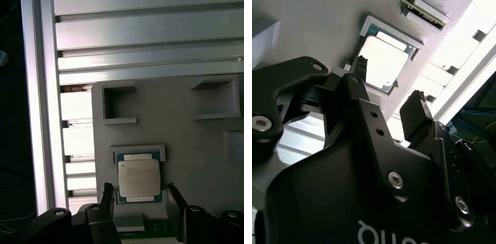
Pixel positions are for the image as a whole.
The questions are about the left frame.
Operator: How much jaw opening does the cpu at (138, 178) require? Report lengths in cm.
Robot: About 4.3 centimetres, judging by the image.
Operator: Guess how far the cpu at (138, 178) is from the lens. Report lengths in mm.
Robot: 205 millimetres or so.
